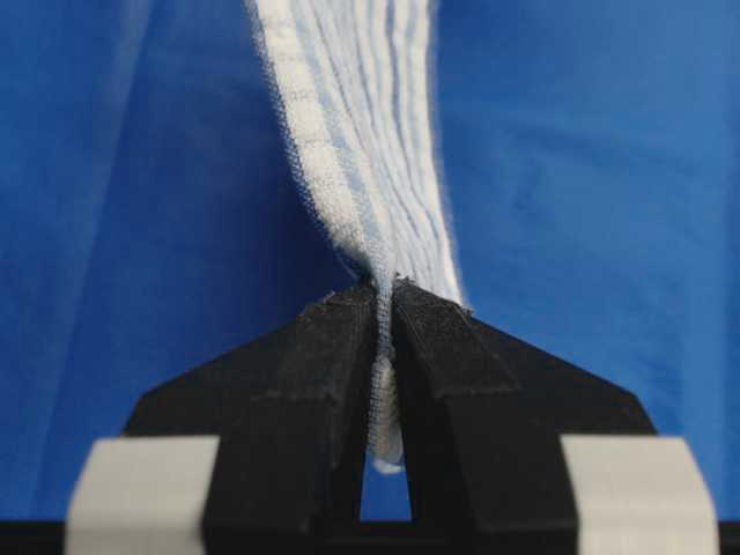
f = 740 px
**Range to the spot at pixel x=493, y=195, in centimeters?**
Roughly 32.7 centimetres.

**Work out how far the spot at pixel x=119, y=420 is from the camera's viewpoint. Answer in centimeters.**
Roughly 30.6 centimetres.

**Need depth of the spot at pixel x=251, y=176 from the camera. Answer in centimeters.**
Roughly 33.2 centimetres.

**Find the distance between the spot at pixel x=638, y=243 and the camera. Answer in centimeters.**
Roughly 31.9 centimetres.

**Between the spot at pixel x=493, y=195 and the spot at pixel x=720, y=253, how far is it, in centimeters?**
Roughly 10.0 centimetres.

